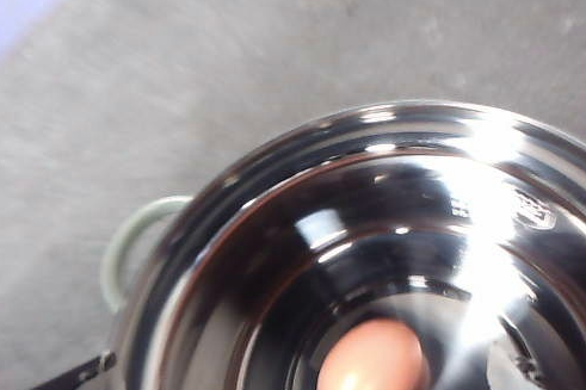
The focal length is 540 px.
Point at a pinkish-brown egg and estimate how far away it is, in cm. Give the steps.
Pixel: (371, 375)
Endpoints: (317, 388), (426, 357)
Apparent size = sqrt((426 - 317)**2 + (388 - 357)**2) = 113 px
Real size ~ 5.6 cm
Distance = focal length * real size / apparent size = 540 * 5.6 / 113 = 26.8 cm
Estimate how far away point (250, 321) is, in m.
0.297
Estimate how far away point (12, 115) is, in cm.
54.3
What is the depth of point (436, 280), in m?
0.303
